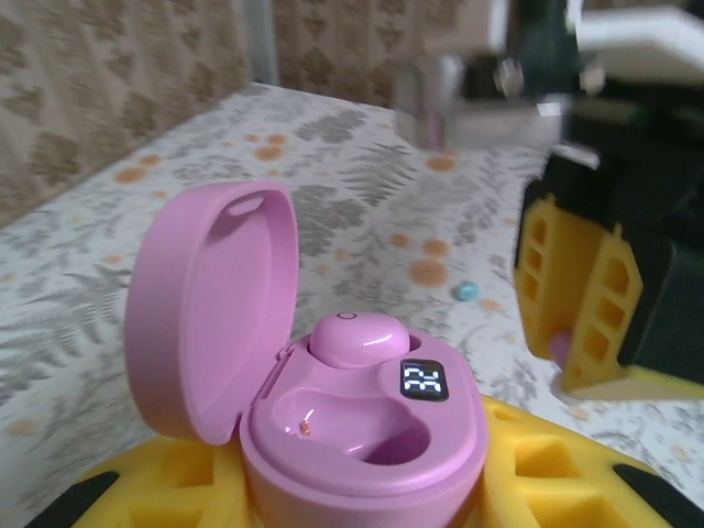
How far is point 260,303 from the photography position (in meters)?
0.10

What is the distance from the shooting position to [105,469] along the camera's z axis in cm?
6.5

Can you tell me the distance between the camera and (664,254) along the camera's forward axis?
105 millimetres

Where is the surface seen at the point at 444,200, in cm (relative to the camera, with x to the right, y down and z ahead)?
(10.8, -7.8, 52.0)

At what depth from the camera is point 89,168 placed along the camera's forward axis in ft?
1.92

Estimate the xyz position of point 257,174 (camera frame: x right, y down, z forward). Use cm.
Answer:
(-12.8, -11.8, 56.0)

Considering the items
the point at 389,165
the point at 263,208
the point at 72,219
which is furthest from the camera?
the point at 389,165

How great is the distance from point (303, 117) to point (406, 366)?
2.174ft

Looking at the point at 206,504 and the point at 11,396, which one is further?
the point at 11,396

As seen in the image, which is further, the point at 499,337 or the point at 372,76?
the point at 372,76

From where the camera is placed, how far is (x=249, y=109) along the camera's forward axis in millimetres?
705

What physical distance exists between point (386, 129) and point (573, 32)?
0.59 m

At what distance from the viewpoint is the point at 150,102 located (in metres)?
0.65

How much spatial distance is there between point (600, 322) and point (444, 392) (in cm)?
8.1

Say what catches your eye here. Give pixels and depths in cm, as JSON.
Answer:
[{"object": "open pink charging case", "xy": [369, 436], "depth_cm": 7.1}]

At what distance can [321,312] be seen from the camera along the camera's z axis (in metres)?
0.39

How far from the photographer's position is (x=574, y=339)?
0.14 meters

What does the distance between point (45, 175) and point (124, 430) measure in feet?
1.30
